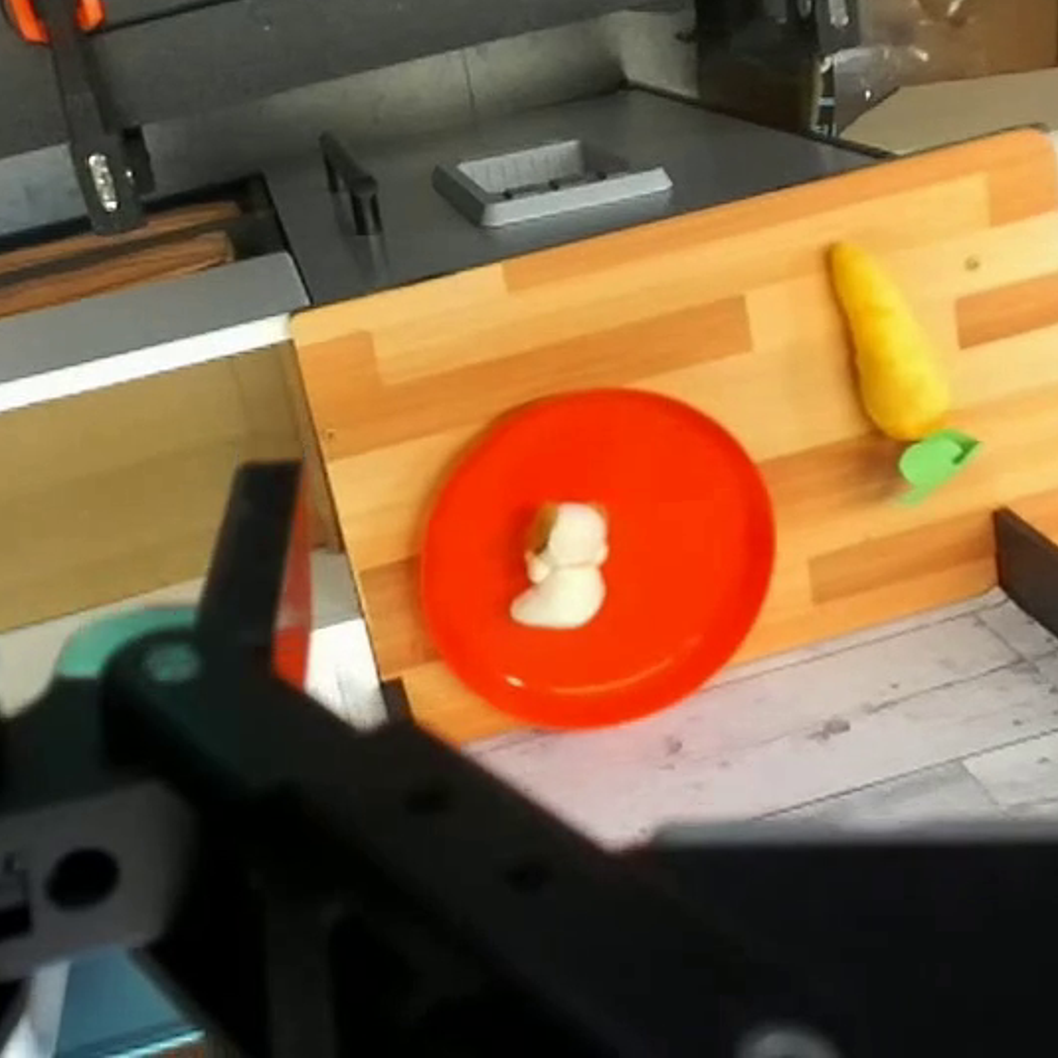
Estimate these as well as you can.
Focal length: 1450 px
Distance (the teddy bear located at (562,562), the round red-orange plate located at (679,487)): 7.2 centimeters
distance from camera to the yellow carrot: 70.4 centimeters
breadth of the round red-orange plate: 18.1 centimeters
